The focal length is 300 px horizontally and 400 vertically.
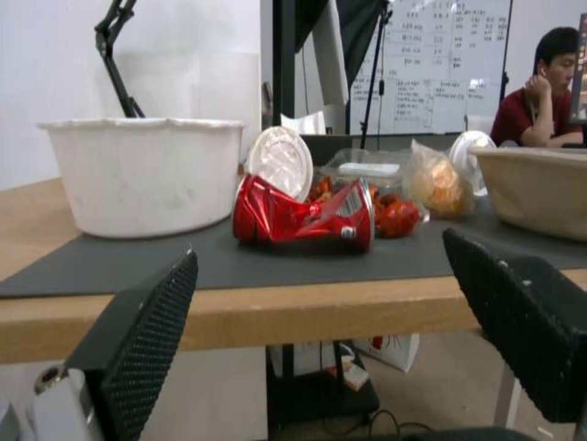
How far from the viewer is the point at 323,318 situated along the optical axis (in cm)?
20.6

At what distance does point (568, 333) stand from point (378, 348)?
4.752 feet

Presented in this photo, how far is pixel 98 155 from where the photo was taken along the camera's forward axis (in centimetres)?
27.7

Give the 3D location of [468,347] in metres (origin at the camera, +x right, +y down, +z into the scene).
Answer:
(0.897, 0.470, 1.513)

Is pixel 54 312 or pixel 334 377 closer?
pixel 54 312

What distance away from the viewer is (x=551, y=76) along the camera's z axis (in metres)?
1.567

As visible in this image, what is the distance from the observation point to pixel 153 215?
0.303 metres

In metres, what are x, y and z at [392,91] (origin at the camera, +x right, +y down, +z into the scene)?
(0.881, -0.878, 2.615)

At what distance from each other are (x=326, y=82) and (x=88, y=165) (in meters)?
1.292

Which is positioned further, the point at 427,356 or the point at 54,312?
the point at 427,356

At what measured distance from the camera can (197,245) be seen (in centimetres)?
30.1

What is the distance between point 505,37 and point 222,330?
335.9cm

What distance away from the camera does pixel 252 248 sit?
28.7cm

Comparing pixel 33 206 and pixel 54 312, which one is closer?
pixel 54 312

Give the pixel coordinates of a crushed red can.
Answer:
(306, 217)

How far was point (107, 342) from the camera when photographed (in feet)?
0.240

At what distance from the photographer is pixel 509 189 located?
33.9 cm

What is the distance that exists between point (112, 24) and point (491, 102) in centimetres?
307.8
